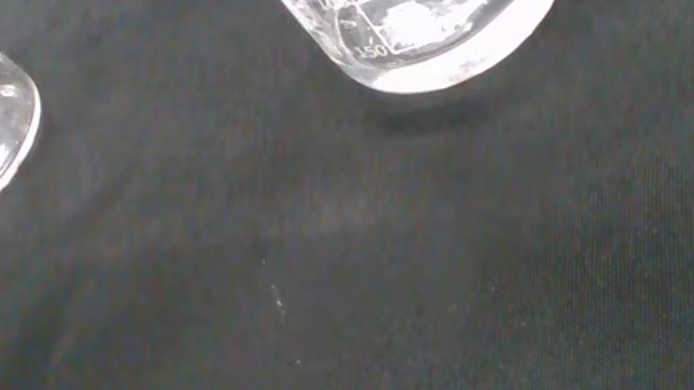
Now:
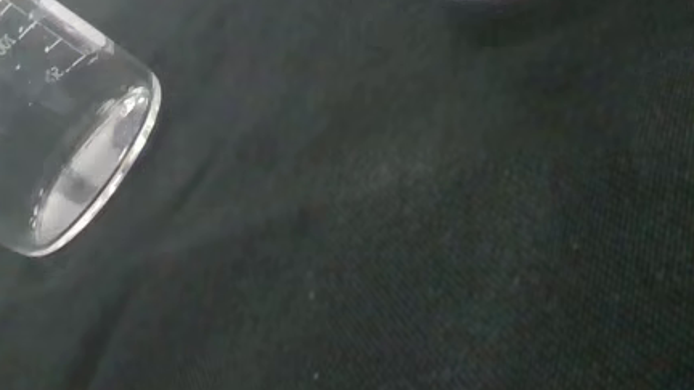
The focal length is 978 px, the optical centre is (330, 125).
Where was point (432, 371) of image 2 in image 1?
[399, 363]
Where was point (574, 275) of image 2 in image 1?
[493, 307]
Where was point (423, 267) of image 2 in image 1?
[376, 291]
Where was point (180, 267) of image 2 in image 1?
[125, 268]
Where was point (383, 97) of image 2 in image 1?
[308, 153]
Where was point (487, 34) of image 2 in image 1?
[395, 122]
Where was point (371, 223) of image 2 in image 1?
[322, 254]
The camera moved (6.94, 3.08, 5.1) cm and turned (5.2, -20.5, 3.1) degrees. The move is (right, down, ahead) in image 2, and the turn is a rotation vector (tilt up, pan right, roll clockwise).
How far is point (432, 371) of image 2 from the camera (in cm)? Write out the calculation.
In image 1: (399, 363)
Lens distortion: small
Without the rotation = (399, 363) rotated by (-5.2, 20.5, -3.1) degrees = (802, 475)
Shift in x = 802 − 432 = 370 px
Pixels from centre = 802 − 330 = 472 px
Depth = (focal length × move right − pixels from centre × move ahead) ÷ shift = (978 × 6.94 − 472 × 5.1) ÷ 370 = (6787.32 − 2407.2) ÷ 370 = 4380.12 ÷ 370 = 11.8 cm
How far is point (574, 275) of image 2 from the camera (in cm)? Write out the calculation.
In image 1: (493, 307)
Lens distortion: small
Without the rotation = (493, 307) rotated by (-5.2, 20.5, -3.1) degrees = (918, 414)
Shift in x = 918 − 574 = 344 px
Pixels from centre = 918 − 330 = 588 px
Depth = (focal length × move right − pixels from centre × move ahead) ÷ shift = (978 × 6.94 − 588 × 5.1) ÷ 344 = (6787.32 − 2998.8) ÷ 344 = 3788.52 ÷ 344 = 11.0 cm
